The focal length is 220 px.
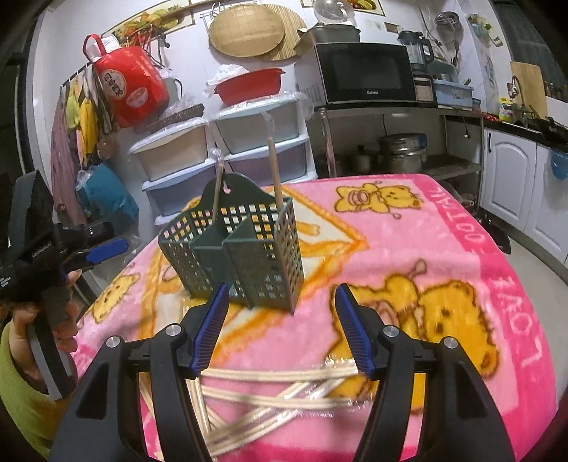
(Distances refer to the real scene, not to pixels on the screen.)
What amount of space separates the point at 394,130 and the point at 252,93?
94.2cm

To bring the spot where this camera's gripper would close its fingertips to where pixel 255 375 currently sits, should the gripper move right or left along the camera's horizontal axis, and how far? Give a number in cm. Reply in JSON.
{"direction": "left", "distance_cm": 2.8}

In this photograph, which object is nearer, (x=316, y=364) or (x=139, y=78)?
(x=316, y=364)

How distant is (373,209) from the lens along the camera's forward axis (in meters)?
0.44

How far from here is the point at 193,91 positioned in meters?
0.87

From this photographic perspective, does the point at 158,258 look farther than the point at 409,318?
Yes

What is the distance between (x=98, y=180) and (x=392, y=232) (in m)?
1.18

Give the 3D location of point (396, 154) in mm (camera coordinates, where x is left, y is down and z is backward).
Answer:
(-532, -366, -861)

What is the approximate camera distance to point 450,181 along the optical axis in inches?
44.11

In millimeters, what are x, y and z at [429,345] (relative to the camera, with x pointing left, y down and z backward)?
(-61, 46, -66)

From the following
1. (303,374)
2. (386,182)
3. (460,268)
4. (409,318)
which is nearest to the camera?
(303,374)

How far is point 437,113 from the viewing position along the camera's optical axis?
752 mm

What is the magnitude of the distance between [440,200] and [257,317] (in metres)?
0.46

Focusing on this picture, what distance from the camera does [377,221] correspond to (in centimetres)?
39.4

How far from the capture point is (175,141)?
698 mm

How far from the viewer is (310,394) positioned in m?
0.16

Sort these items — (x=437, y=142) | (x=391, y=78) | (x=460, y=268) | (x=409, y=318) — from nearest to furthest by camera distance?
(x=409, y=318)
(x=460, y=268)
(x=391, y=78)
(x=437, y=142)

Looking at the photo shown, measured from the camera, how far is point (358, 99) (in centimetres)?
68.1

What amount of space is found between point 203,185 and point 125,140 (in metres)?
0.61

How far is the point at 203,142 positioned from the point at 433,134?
5.008ft

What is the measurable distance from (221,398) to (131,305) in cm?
27.8

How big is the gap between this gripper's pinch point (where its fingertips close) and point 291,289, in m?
0.13

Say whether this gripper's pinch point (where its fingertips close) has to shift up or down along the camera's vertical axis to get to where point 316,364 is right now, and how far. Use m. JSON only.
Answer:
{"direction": "down", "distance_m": 0.096}

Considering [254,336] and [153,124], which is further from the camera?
[153,124]

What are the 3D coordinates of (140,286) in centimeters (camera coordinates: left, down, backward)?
(29.1, 10.9, -37.2)

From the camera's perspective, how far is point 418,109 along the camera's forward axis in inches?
28.23

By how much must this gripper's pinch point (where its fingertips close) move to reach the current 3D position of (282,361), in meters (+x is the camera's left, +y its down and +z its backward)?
(0.001, 0.099, -0.073)
